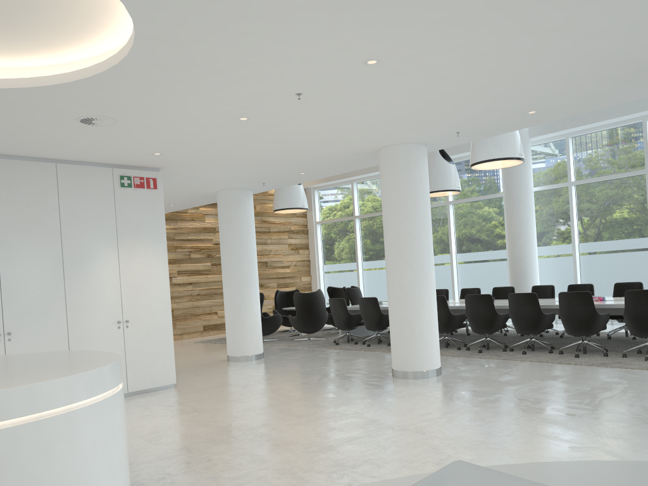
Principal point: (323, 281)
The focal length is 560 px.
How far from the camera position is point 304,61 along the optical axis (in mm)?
4362

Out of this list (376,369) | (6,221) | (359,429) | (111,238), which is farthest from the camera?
(376,369)

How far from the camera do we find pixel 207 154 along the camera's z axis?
7.27 m

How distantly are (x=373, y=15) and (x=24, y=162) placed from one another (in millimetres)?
4971

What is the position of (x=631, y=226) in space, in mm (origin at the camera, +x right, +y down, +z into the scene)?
(6559, -1172, 11957)

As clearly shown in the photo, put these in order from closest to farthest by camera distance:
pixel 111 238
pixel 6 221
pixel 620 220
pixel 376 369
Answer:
pixel 6 221
pixel 111 238
pixel 376 369
pixel 620 220

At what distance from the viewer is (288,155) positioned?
7.62 m

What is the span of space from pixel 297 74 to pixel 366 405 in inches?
135

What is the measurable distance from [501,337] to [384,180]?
4938mm

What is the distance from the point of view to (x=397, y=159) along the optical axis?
7.36 meters

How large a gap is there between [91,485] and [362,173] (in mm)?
14062

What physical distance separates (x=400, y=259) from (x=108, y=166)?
4.06 metres

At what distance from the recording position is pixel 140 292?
7.63 meters

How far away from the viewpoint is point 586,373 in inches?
276

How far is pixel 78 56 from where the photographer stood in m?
4.50

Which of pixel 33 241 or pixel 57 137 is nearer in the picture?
pixel 57 137

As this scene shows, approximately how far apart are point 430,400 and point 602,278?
323 inches

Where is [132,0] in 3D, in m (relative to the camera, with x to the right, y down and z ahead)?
(-1.12, -1.64, 3.27)

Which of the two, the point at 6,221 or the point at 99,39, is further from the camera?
the point at 6,221

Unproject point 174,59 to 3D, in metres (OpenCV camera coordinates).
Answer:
(-1.10, -1.65, 4.16)

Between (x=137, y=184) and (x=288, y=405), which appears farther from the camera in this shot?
(x=137, y=184)

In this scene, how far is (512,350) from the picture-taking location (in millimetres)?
9079

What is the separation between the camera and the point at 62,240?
6.98m
